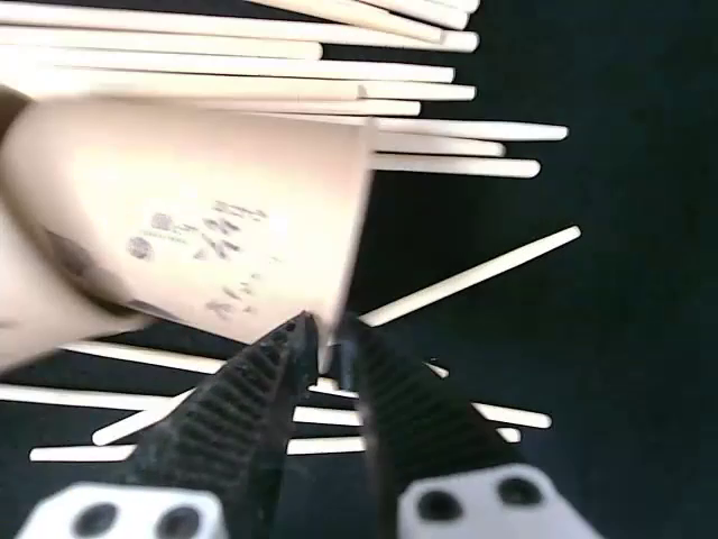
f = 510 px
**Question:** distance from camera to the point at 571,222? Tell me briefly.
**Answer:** I'd say 18.8 centimeters.

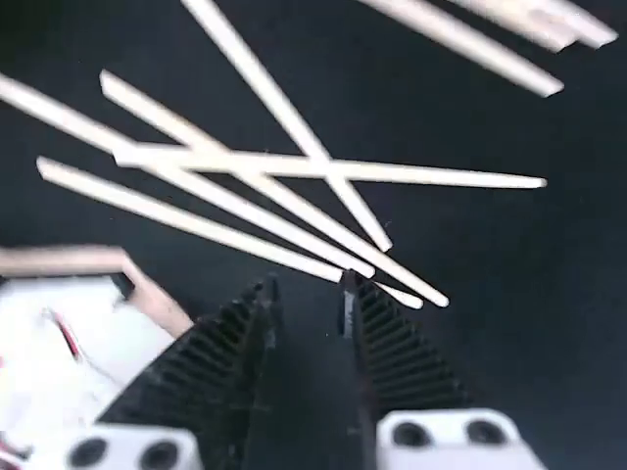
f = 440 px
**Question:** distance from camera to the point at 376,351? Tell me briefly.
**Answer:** I'd say 10.2 centimeters.

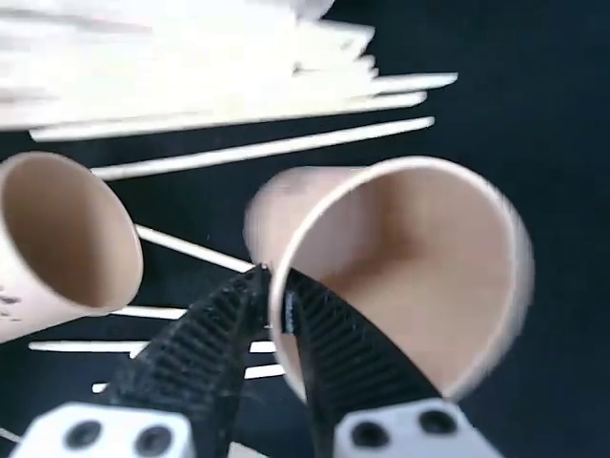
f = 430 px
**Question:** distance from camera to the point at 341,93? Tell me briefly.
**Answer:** I'd say 21.6 centimeters.

